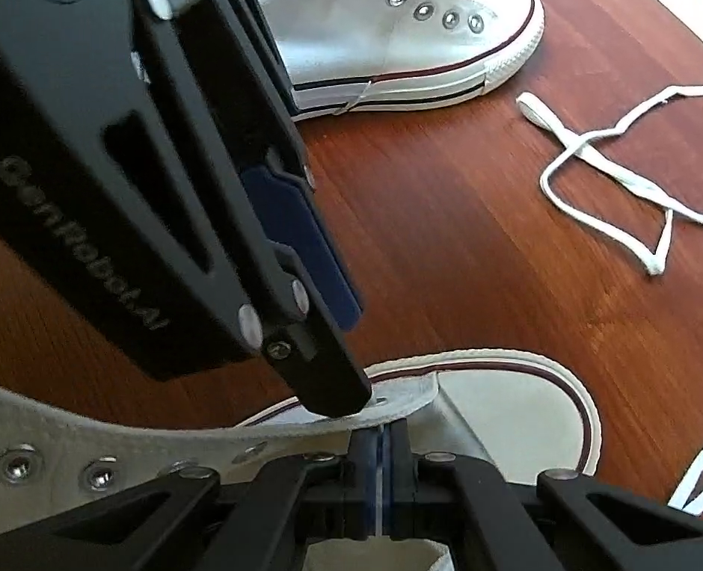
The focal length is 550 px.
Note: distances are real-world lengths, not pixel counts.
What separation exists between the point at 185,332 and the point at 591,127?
0.312m

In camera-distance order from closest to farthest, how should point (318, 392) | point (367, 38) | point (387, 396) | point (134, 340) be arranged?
1. point (134, 340)
2. point (318, 392)
3. point (387, 396)
4. point (367, 38)

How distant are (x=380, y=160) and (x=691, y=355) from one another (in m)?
0.190

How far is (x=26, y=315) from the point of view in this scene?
212 millimetres

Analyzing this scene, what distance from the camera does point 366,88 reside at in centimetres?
26.7

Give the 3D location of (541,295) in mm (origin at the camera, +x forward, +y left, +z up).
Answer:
(253, -89, -4)

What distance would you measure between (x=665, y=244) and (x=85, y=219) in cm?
30.0

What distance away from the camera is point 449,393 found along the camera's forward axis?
18.2 cm

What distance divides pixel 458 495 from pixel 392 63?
225mm

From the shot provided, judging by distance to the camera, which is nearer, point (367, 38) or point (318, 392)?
point (318, 392)

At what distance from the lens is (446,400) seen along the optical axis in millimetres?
179

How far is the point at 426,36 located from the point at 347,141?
0.225 ft

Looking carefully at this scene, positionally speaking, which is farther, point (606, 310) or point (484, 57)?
point (484, 57)

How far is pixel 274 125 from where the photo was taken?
139 mm

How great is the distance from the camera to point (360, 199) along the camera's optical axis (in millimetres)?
264

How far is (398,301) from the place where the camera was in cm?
24.2

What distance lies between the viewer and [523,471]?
0.170 m

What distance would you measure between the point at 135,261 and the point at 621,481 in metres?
0.225

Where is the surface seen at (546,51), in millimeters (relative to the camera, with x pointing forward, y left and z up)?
(348, -133, 162)

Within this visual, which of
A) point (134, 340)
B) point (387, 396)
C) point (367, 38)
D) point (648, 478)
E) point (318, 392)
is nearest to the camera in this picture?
point (134, 340)

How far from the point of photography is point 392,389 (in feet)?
0.597

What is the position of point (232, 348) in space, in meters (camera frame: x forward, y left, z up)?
(0.084, 0.018, -0.009)

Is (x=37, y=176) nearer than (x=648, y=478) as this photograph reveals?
Yes
